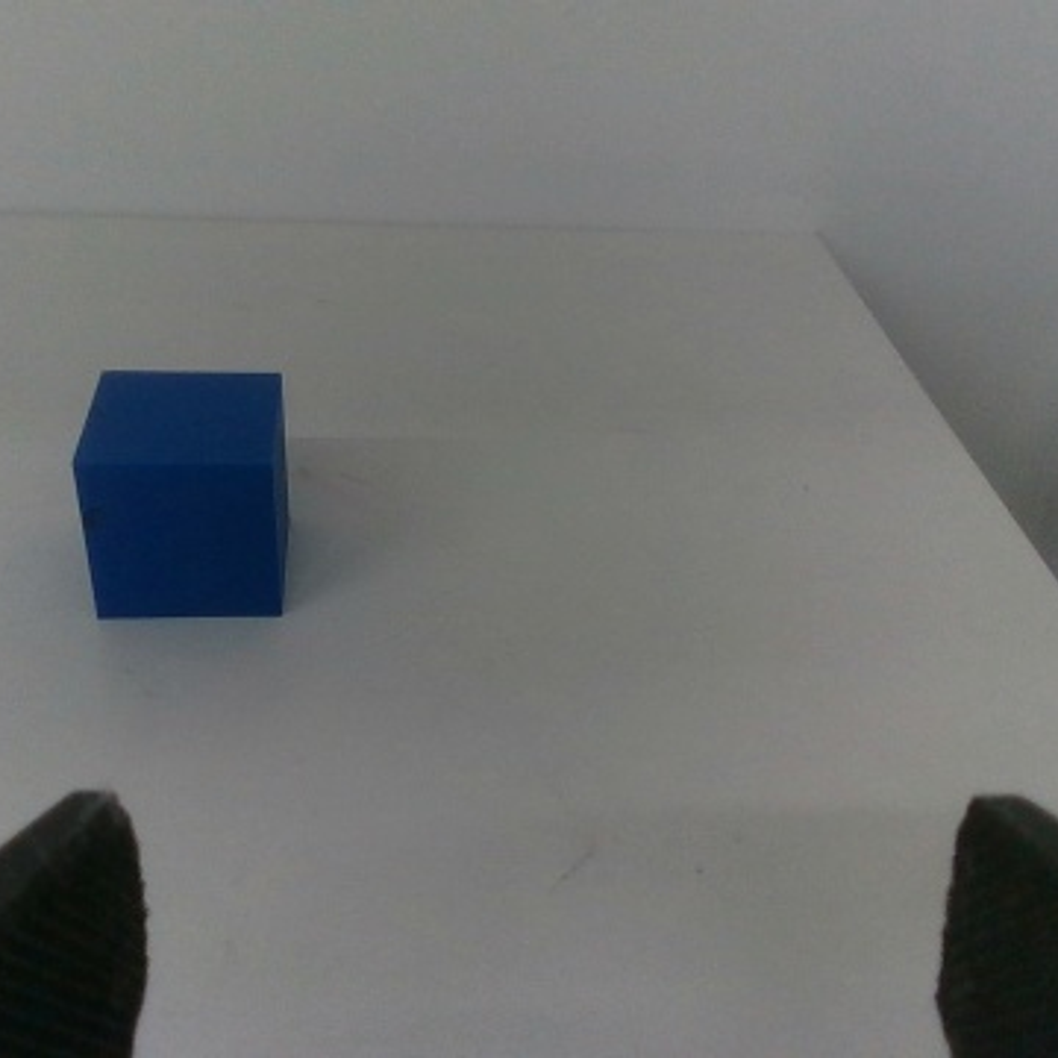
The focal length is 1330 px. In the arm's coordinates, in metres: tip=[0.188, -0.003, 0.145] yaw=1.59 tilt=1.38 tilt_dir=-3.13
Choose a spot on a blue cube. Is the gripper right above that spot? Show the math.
Blue cube: at (186, 492)
Where the gripper would land: below the picture
Error right in the picture: about -0.083 m
Error up in the picture: about 0.225 m
Picture right, in the arm's axes = (cos(yaw), sin(yaw)) = (cos(1.59), sin(1.59)) = (-0.019, 1.000)
Picture up, in the arm's axes = (-sin(yaw), cos(yaw)) = (-1.000, -0.019)
Move = error right * picture right + error up * picture up = -0.083 * (-0.019, 1.000) + 0.225 * (-1.000, -0.019) = (-0.223, -0.087) m
New position = tip + move = (0.188, -0.003) + (-0.223, -0.087) = (-0.035, -0.090) m
Distance to move = sqrt((-0.223)^2 + (-0.087)^2) = 0.239 m
Lined up (within 0.02 m)? 0.239 >= 0.02, so no
